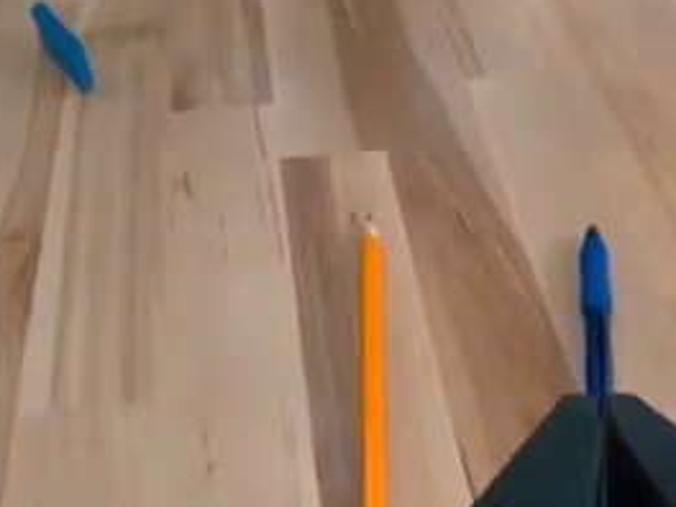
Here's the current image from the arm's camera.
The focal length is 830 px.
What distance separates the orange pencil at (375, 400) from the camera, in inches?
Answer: 11 in
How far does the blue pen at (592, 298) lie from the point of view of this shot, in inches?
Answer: 11 in
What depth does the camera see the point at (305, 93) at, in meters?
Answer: 0.39 m
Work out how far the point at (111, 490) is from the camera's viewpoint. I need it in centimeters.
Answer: 26 cm
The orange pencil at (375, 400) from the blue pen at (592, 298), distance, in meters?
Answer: 0.09 m
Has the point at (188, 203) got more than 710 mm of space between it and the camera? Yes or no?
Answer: No
